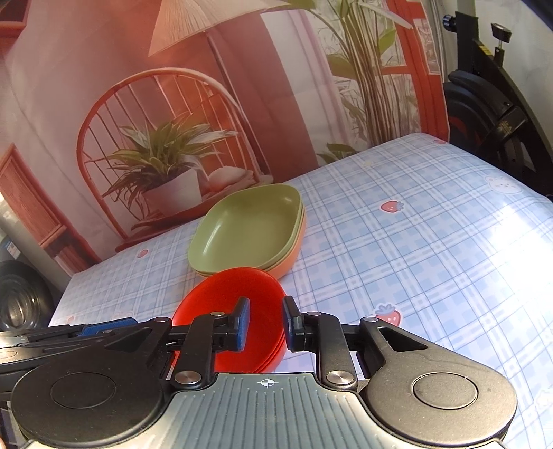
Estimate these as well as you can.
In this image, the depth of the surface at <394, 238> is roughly 0.273 m.
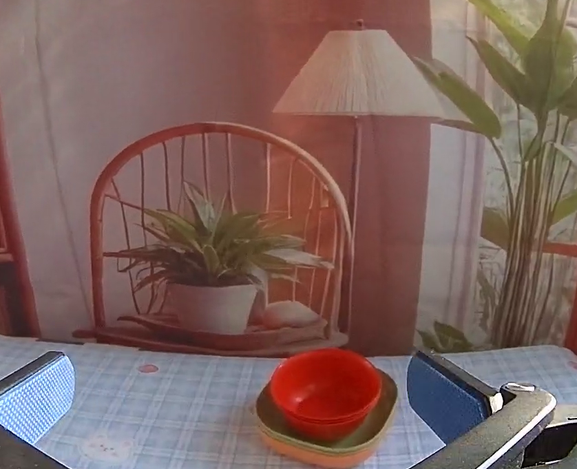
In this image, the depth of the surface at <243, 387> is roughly 0.660 m.
